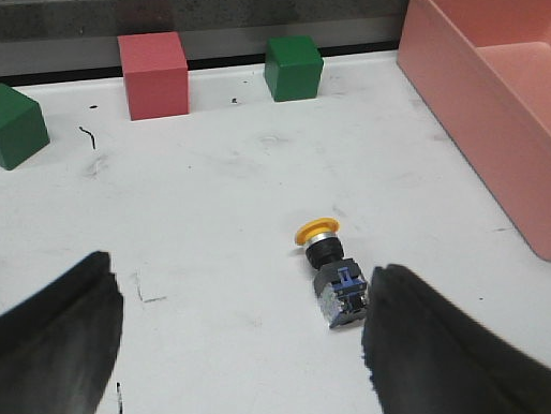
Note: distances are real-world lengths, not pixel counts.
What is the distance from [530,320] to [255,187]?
247 millimetres

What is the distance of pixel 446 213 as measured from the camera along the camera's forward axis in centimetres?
48.7

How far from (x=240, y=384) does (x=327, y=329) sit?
77 mm

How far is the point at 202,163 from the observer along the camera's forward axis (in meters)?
0.495

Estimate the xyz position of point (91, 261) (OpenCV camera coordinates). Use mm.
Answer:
(-35, 10, 100)

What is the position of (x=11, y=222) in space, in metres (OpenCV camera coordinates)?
(-0.217, 0.013, 0.429)

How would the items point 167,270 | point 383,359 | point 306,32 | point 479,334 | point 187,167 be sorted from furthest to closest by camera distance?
point 306,32 → point 187,167 → point 167,270 → point 383,359 → point 479,334

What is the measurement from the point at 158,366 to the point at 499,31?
1.825ft

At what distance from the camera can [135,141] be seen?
1.649ft

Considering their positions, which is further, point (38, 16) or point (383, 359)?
point (38, 16)

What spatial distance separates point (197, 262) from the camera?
0.426 m

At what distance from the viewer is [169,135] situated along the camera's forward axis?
0.513m

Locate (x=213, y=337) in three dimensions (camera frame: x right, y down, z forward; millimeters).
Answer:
(-45, 94, 388)

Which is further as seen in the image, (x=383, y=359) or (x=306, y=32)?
(x=306, y=32)

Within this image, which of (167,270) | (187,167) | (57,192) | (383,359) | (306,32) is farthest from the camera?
(306,32)

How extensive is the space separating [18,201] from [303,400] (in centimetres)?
28.4

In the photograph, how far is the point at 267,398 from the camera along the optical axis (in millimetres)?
366

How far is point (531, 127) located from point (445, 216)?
0.342ft

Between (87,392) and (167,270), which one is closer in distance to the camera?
(87,392)

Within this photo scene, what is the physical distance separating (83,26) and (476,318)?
43.9 cm

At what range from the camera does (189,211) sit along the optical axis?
1.500 ft

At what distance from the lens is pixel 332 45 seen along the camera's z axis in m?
0.619

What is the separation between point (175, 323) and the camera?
1.284ft
